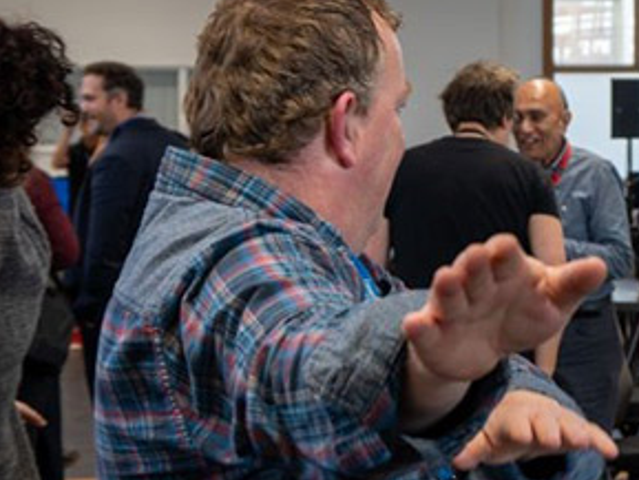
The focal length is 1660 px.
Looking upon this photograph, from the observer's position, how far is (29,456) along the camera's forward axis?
2394 mm

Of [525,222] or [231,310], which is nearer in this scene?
[231,310]

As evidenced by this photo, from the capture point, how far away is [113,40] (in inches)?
644

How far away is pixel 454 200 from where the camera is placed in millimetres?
4608

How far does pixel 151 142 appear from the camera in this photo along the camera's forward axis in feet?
19.6

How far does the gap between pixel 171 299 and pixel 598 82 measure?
16.5m

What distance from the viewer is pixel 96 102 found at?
646 cm

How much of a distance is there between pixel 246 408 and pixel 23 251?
1.16 metres

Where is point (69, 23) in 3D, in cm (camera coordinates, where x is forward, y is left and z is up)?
(1633, 241, 210)

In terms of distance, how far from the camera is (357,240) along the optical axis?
4.88ft

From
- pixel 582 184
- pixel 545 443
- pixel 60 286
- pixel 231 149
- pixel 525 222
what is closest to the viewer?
pixel 545 443

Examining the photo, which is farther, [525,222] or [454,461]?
[525,222]

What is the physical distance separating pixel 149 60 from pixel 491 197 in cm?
1213

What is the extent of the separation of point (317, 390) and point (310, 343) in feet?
0.13

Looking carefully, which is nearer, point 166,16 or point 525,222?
point 525,222

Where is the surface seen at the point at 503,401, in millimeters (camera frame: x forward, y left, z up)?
(1231, -136, -119)

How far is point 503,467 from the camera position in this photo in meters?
1.48

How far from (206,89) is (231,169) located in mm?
107

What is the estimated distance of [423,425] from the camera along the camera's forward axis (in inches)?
43.1

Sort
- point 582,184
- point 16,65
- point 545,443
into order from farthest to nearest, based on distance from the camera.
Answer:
point 582,184 > point 16,65 > point 545,443

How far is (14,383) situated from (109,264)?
3601 millimetres

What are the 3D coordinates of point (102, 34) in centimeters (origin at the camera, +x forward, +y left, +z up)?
(1635, 210, 200)

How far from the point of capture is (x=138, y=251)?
139 centimetres
